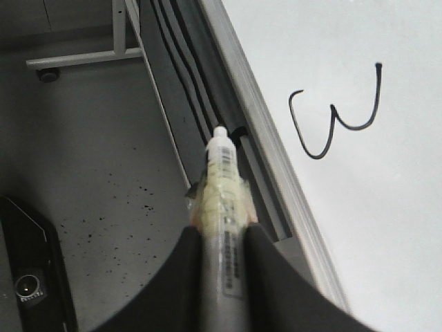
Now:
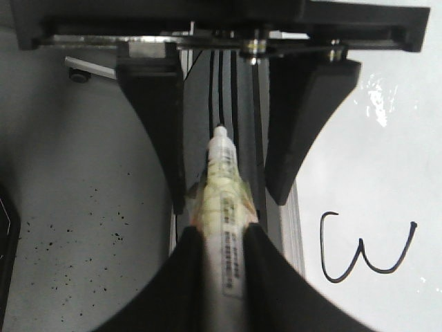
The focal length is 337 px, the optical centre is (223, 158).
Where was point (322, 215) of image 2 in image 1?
[289, 98]
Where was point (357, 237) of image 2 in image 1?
[328, 104]
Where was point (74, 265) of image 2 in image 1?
[119, 246]
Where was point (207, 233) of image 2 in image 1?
moved
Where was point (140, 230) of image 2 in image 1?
[166, 195]
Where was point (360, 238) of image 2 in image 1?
[331, 105]
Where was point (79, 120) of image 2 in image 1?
[67, 116]
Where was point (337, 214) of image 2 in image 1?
[302, 90]
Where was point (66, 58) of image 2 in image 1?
[27, 62]
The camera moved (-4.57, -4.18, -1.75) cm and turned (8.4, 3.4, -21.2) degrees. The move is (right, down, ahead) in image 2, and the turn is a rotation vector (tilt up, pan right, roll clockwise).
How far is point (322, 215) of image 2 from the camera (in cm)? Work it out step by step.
In image 1: (289, 98)
Lens distortion: small
Corrected for the turn = (289, 98) rotated by (-8.4, -3.4, 21.2) degrees = (276, 171)
Shift in x = 276 − 322 = -46 px
Pixels from centre = 276 − 223 = 53 px
Depth = (focal length × move right − pixels from centre × move ahead) / shift = (337 × (-4.57) − 53 × (-1.75)) / (-46) = (-1540.09 − (-92.75)) / (-46) = -1447.34 / (-46) = 31.5 cm
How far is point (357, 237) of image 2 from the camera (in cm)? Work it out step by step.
In image 1: (328, 104)
Lens distortion: small
Corrected for the turn = (328, 104) rotated by (-8.4, -3.4, 21.2) degrees = (310, 190)
Shift in x = 310 − 357 = -47 px
Pixels from centre = 310 − 223 = 87 px
Depth = (focal length × move right − pixels from centre × move ahead) / shift = (337 × (-4.57) − 87 × (-1.75)) / (-47) = (-1540.09 − (-152.25)) / (-47) = -1387.84 / (-47) = 29.5 cm
